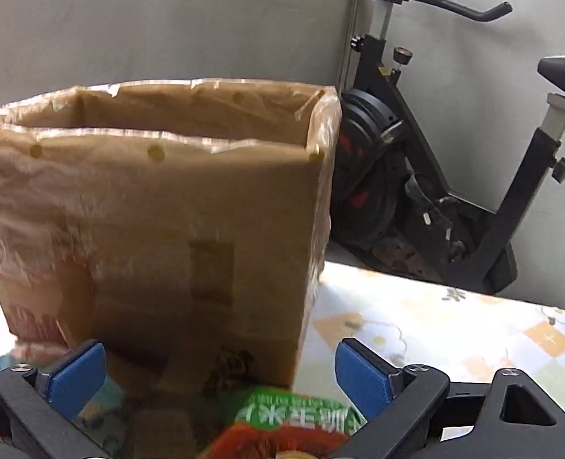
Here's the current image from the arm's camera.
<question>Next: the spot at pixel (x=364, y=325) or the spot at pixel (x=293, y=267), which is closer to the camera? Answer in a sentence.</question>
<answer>The spot at pixel (x=293, y=267) is closest.</answer>
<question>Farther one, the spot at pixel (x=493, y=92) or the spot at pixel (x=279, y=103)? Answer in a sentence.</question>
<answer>The spot at pixel (x=493, y=92) sits farther back.</answer>
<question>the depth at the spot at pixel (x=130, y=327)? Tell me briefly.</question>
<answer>Maybe 0.319 metres.</answer>
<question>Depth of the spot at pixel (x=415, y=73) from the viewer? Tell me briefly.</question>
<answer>1.483 metres or so.</answer>
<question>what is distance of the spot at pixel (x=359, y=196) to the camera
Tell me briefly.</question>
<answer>1.398 metres.</answer>
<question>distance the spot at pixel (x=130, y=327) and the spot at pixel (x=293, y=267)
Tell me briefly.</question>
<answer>Around 0.145 metres.</answer>
